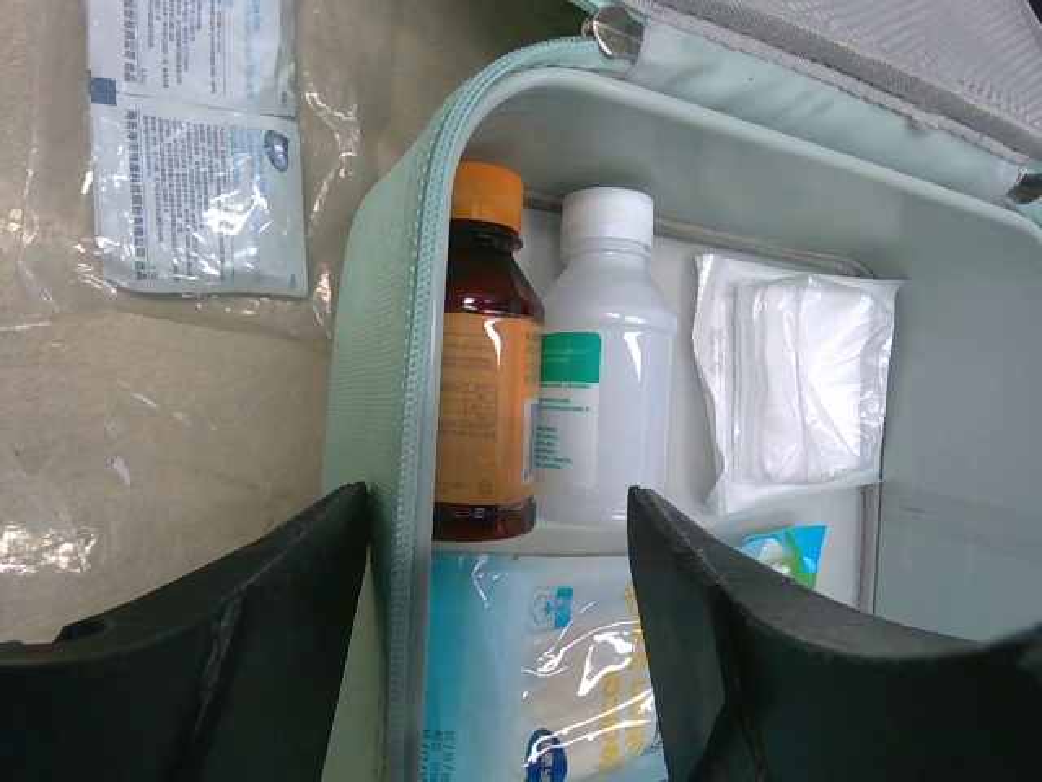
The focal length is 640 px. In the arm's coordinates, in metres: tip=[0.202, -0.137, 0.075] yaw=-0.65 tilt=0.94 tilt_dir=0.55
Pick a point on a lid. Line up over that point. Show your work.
Lid: pixel (485, 191)
Where the gripper would land: (476, 494)
Error right in the image ≈ 0.006 m
Error up in the image ≈ 0.078 m
Image right, in the arm's axes = (cos(yaw), sin(yaw)) = (cos(-0.65), sin(-0.65)) = (0.796, -0.605)
Image up, in the arm's axes = (-sin(yaw), cos(yaw)) = (0.605, 0.796)
Move = error right × image right + error up × image up = 0.006 × (0.796, -0.605) + 0.078 × (0.605, 0.796) = (0.052, 0.058) m
New position = tip + move = (0.202, -0.137) + (0.052, 0.058) = (0.254, -0.079) m
Distance to move = √(0.052² + 0.058²) = 0.078 m
Already lined up (within 0.02 m)? 0.078 ≥ 0.02, so no
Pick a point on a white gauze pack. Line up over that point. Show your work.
White gauze pack: pixel (790, 342)
Where the gripper would land: (476, 494)
Error right in the image ≈ 0.143 m
Error up in the image ≈ 0.046 m
Image right, in the arm's axes = (cos(yaw), sin(yaw)) = (cos(-0.65), sin(-0.65)) = (0.796, -0.605)
Image up, in the arm's axes = (-sin(yaw), cos(yaw)) = (0.605, 0.796)
Move = error right × image right + error up × image up = 0.143 × (0.796, -0.605) + 0.046 × (0.605, 0.796) = (0.142, -0.050) m
New position = tip + move = (0.202, -0.137) + (0.142, -0.050) = (0.344, -0.187) m
Distance to move = √(0.142² + (-0.050)²) = 0.151 m
Already lined up (within 0.02 m)? 0.151 ≥ 0.02, so no
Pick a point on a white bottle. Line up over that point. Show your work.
White bottle: pixel (609, 333)
Where the gripper would land: (476, 494)
Error right in the image ≈ 0.042 m
Error up in the image ≈ 0.043 m
Image right, in the arm's axes = (cos(yaw), sin(yaw)) = (cos(-0.65), sin(-0.65)) = (0.796, -0.605)
Image up, in the arm's axes = (-sin(yaw), cos(yaw)) = (0.605, 0.796)
Move = error right × image right + error up × image up = 0.042 × (0.796, -0.605) + 0.043 × (0.605, 0.796) = (0.059, 0.009) m
New position = tip + move = (0.202, -0.137) + (0.059, 0.009) = (0.261, -0.128) m
Distance to move = √(0.059² + 0.009²) = 0.060 m
Already lined up (within 0.02 m)? 0.060 ≥ 0.02, so no
